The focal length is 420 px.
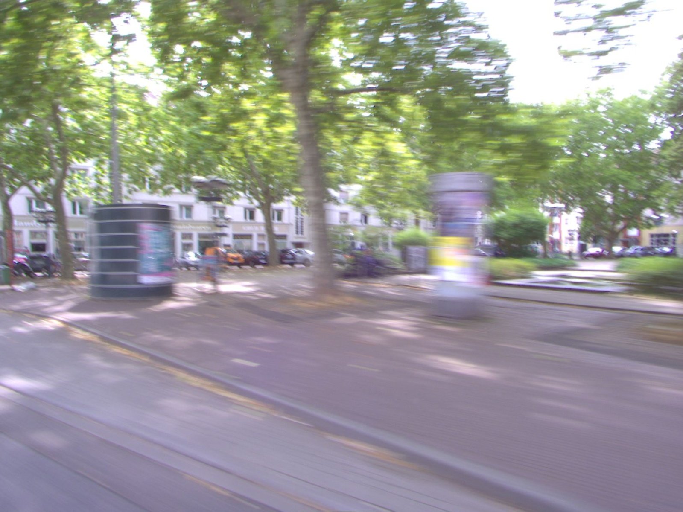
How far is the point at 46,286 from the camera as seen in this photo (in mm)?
17815

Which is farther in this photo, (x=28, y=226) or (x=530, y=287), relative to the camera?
(x=28, y=226)

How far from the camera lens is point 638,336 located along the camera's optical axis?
6.71 m

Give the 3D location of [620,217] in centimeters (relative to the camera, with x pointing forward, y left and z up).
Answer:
(5004, -3332, 435)

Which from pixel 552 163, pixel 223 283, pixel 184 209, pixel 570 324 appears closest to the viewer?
pixel 570 324

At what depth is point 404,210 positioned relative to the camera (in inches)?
734

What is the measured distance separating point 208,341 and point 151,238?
22.0ft

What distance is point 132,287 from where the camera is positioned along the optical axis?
12260 millimetres

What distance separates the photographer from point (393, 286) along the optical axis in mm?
15021

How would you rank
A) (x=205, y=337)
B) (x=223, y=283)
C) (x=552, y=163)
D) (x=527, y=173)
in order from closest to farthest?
(x=205, y=337)
(x=552, y=163)
(x=527, y=173)
(x=223, y=283)

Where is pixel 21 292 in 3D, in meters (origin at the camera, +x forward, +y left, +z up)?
(15.51, 11.82, -1.32)

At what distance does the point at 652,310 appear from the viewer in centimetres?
879

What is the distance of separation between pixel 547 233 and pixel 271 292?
17970 millimetres

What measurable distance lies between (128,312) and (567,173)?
156 feet

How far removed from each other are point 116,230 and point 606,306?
1306 centimetres

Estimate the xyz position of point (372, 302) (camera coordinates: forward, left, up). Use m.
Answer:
(10.74, -0.78, -1.16)

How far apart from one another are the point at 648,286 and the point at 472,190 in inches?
239

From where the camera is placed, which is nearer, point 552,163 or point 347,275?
point 552,163

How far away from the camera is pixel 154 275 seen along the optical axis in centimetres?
1245

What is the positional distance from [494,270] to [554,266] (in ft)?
36.1

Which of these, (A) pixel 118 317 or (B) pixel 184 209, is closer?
(A) pixel 118 317

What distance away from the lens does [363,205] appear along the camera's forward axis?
19.8 m

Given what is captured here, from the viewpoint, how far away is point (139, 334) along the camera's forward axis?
304 inches
